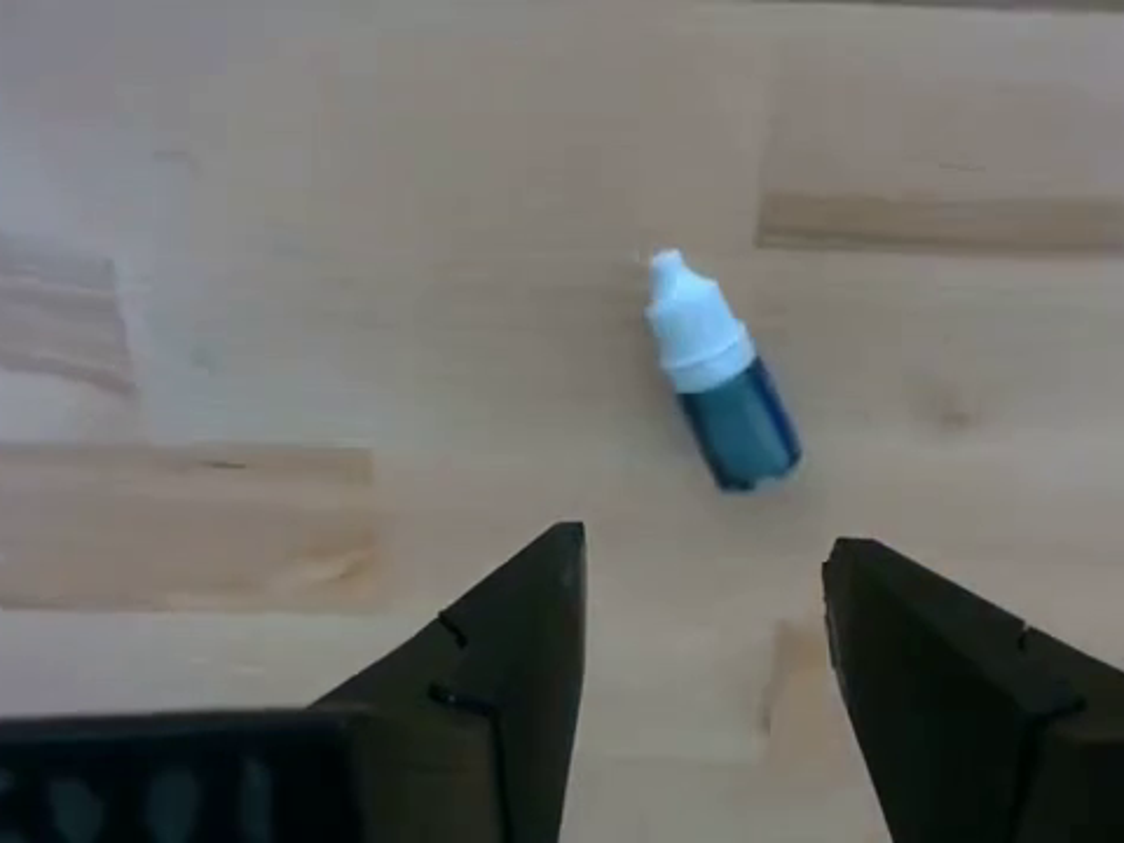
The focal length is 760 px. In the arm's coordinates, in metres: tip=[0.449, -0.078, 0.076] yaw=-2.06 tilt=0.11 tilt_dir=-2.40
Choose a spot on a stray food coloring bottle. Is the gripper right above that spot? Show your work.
Stray food coloring bottle: pixel (722, 399)
Going straight down, the gripper lands at: (666, 417)
Gap right in the picture ~ 0.009 m
Gap up in the picture ~ 0.009 m
Picture right, in the arm's axes = (cos(yaw), sin(yaw)) = (cos(-2.06), sin(-2.06)) = (-0.470, -0.883)
Picture up, in the arm's axes = (-sin(yaw), cos(yaw)) = (0.883, -0.470)
Move = gap right * picture right + gap up * picture up = 0.009 * (-0.470, -0.883) + 0.009 * (0.883, -0.470) = (0.004, -0.012) m
New position = tip + move = (0.449, -0.078) + (0.004, -0.012) = (0.453, -0.090) m
Distance to move = sqrt(0.004**2 + (-0.012)**2) = 0.013 m
Lined up (within 0.02 m)? 0.013 < 0.02, so yes
